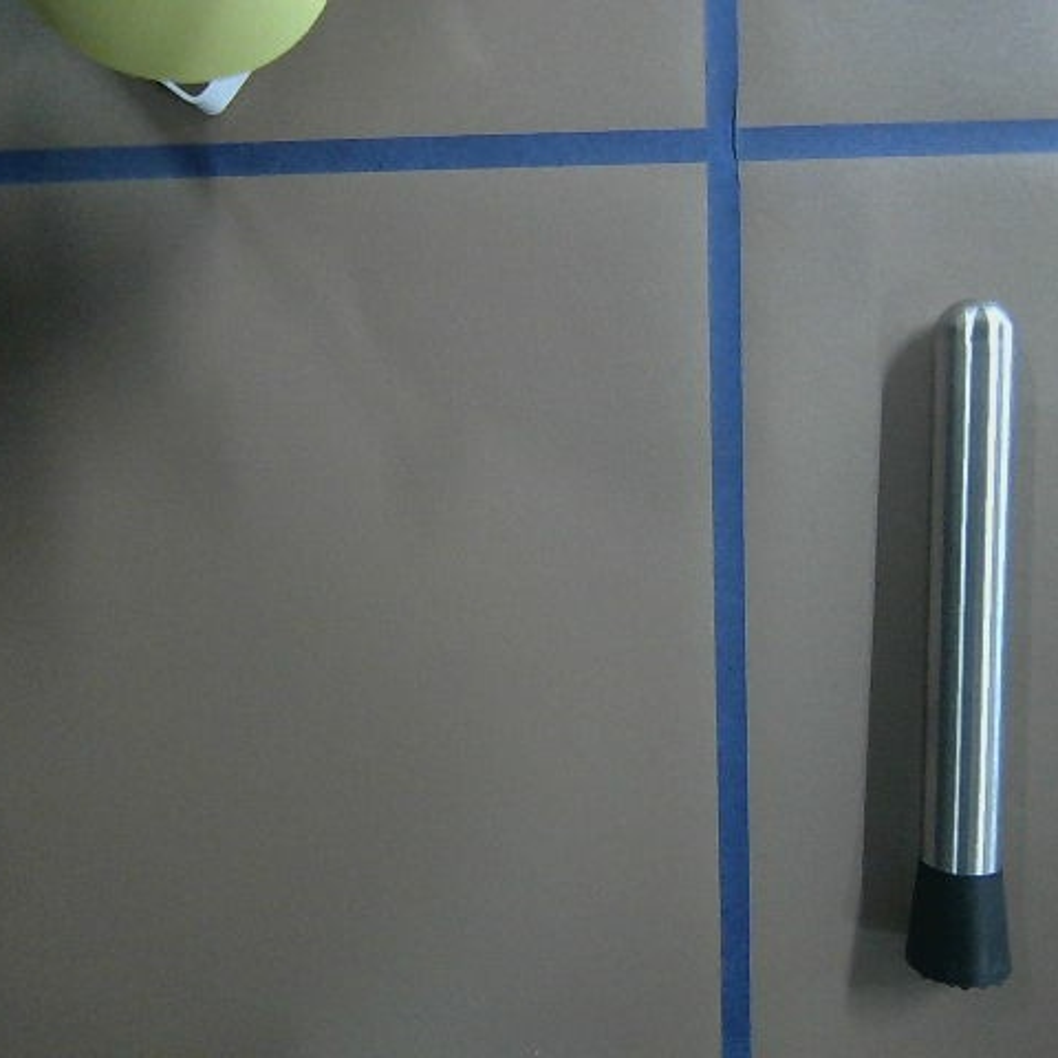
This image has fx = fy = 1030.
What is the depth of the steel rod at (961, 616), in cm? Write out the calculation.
True size ≈ 20.9 cm
Endpoints: (957, 986), (965, 305)
Size in pixels = sqrt((965 - 957)^2 + (986 - 305)^2) = 681 px
Distance = focal length * true size / size in pixels = 1030 * 20.9 / 681 = 31.6 cm
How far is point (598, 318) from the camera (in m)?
0.32
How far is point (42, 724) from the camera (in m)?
0.33
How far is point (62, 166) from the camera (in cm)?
31.1
